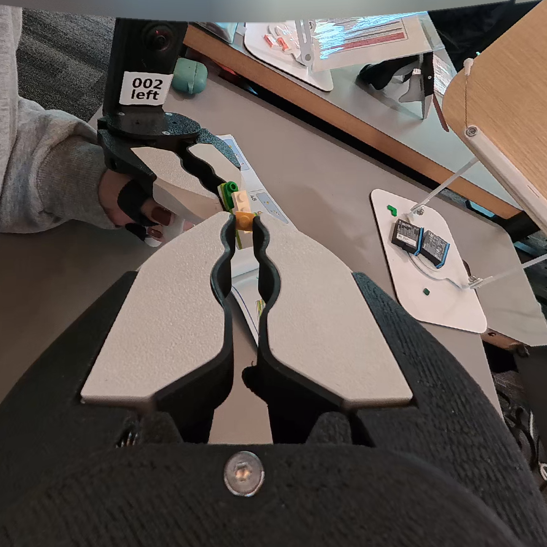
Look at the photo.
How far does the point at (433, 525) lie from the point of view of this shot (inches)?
Depth: 2.0 inches.
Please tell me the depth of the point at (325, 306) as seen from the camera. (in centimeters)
Looks like 8.7 centimeters.
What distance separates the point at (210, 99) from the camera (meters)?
Around 0.473 meters.
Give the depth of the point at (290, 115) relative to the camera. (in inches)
21.8 inches, roughly.
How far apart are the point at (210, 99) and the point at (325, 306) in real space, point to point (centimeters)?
Somewhere around 48.4 centimeters.
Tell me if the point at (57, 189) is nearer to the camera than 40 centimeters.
yes
